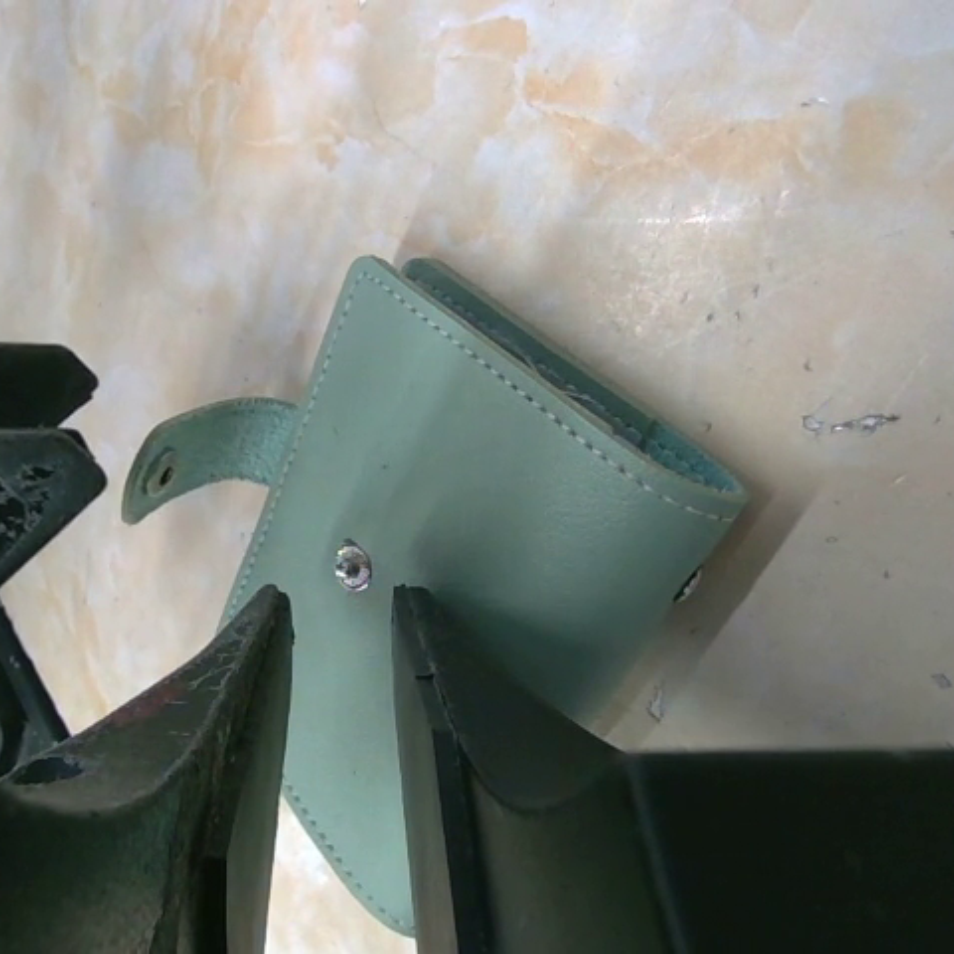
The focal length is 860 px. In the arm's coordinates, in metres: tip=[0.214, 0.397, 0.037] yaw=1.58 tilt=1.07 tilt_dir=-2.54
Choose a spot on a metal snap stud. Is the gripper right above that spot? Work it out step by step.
Metal snap stud: pixel (352, 567)
Spot straight below the gripper: (378, 595)
Offset right in the picture ≈ -0.006 m
Offset up in the picture ≈ 0.005 m
Picture right, in the arm's axes = (cos(yaw), sin(yaw)) = (cos(1.58), sin(1.58)) = (-0.009, 1.000)
Picture up, in the arm's axes = (-sin(yaw), cos(yaw)) = (-1.000, -0.009)
Move = offset right · picture right + offset up · picture up = -0.006 · (-0.009, 1.000) + 0.005 · (-1.000, -0.009) = (-0.005, -0.006) m
Target = tip + move = (0.214, 0.397) + (-0.005, -0.006) = (0.209, 0.391) m
Distance to move = √((-0.005)² + (-0.006)²) = 0.008 m
Lined up (within 0.02 m)? 0.008 < 0.02, so yes
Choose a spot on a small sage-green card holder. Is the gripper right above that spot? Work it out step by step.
Small sage-green card holder: pixel (511, 491)
Spot straight below the gripper: (378, 595)
Offset right in the picture ≈ 0.030 m
Offset up in the picture ≈ 0.021 m
Picture right, in the arm's axes = (cos(yaw), sin(yaw)) = (cos(1.58), sin(1.58)) = (-0.009, 1.000)
Picture up, in the arm's axes = (-sin(yaw), cos(yaw)) = (-1.000, -0.009)
Move = offset right · picture right + offset up · picture up = 0.030 · (-0.009, 1.000) + 0.021 · (-1.000, -0.009) = (-0.021, 0.030) m
Target = tip + move = (0.214, 0.397) + (-0.021, 0.030) = (0.193, 0.427) m
Distance to move = √((-0.021)² + 0.030²) = 0.037 m
Lined up (within 0.02 m)? 0.037 ≥ 0.02, so no
